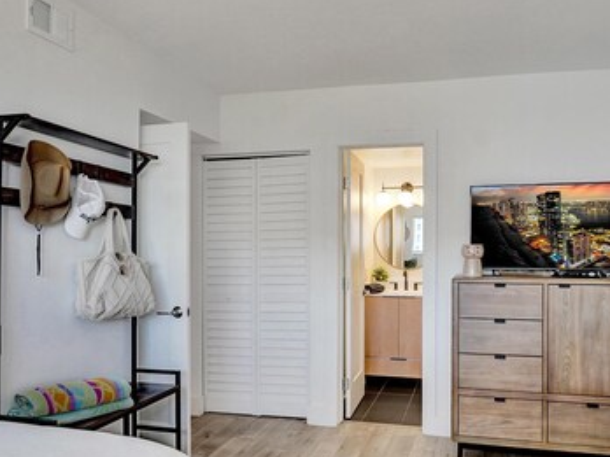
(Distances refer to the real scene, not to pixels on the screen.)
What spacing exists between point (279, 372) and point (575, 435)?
2.12 meters

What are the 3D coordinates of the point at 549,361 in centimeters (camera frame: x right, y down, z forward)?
(139, 75, 265)

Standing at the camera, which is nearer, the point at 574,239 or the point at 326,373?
the point at 574,239

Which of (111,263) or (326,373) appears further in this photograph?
(326,373)

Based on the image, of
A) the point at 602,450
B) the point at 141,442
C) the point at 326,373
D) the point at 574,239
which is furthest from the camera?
the point at 326,373

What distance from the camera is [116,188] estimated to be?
116 inches

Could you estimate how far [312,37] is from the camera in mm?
2949

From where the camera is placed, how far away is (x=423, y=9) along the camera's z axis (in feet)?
8.39

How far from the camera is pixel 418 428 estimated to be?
3532 millimetres

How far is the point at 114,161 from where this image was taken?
9.70 feet

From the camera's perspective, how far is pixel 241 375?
3.94m

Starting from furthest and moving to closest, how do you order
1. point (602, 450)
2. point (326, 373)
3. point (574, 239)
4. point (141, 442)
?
point (326, 373), point (574, 239), point (602, 450), point (141, 442)

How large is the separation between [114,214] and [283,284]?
144cm

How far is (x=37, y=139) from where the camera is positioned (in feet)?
8.07

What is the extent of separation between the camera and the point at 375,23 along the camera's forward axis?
8.98 feet

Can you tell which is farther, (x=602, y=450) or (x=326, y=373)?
(x=326, y=373)

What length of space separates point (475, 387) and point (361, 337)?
1705 mm

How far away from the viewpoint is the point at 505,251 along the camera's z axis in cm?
322

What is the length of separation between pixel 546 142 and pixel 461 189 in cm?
62

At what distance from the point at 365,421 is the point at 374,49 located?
2624mm

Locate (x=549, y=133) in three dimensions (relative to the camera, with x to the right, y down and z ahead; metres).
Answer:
(1.62, -0.62, 3.24)

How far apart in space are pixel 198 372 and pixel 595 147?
3.30m

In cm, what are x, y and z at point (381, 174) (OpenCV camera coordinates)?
(87, -59, 566)
